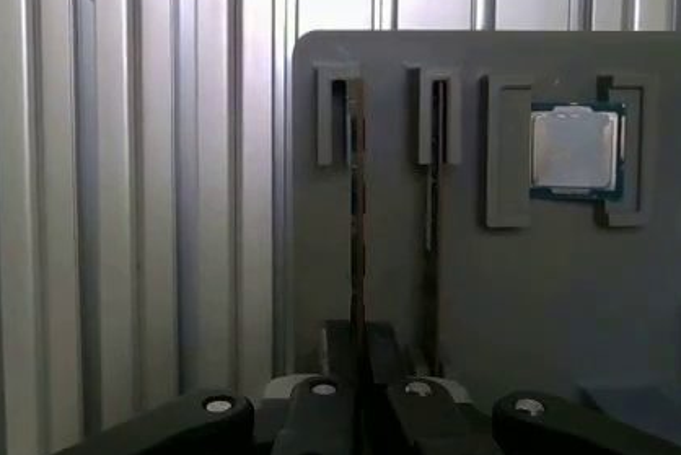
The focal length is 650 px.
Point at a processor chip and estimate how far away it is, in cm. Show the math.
Pixel: (575, 136)
Endpoints: (577, 103), (577, 198)
Span in pixels = 198 − 103 = 95 px
Actual span ≈ 3.6 cm
Depth = focal length × actual span / span in pixels = 650 × 3.6 / 95 = 24.6 cm
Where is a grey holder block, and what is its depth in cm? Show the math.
Pixel: (507, 93)
Endpoints: (505, 75), (505, 227)
Span in pixels = 227 − 75 = 152 px
Actual span ≈ 5.7 cm
Depth = focal length × actual span / span in pixels = 650 × 5.7 / 152 = 24.4 cm
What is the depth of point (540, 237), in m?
0.254
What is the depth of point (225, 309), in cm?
25.9
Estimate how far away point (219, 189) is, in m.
0.256
